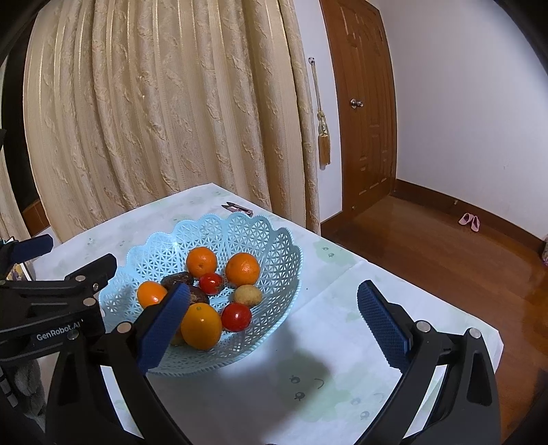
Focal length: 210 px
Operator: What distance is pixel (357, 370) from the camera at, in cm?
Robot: About 12.7 centimeters
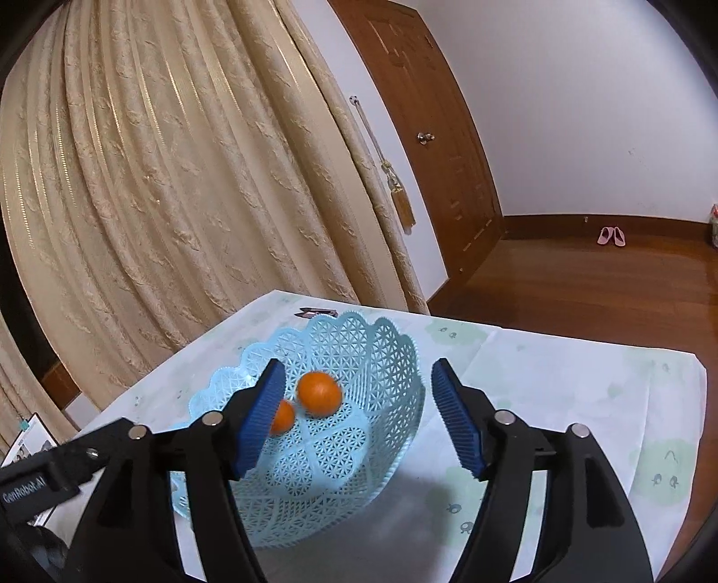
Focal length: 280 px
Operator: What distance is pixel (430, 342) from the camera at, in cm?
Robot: About 25.4 centimeters
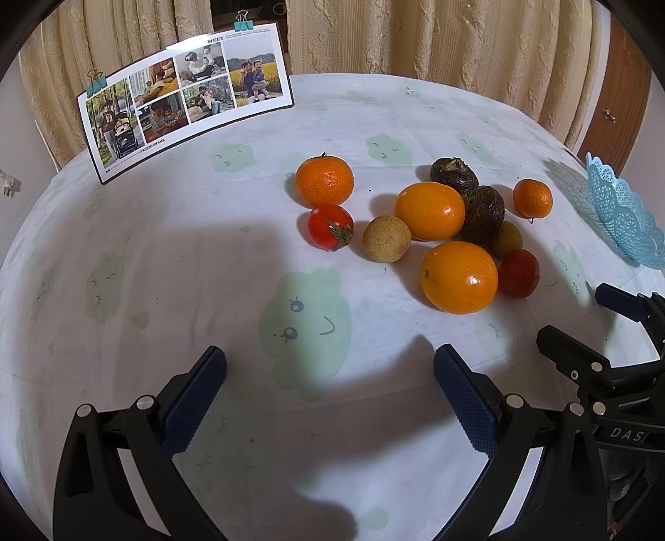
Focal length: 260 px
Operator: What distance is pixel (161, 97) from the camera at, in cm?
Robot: About 21.3 centimeters
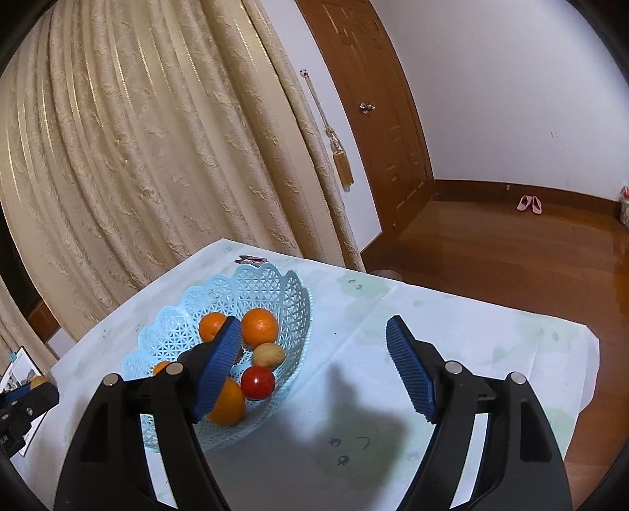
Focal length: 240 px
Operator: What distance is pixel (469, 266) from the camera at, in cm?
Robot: About 123.2 centimeters
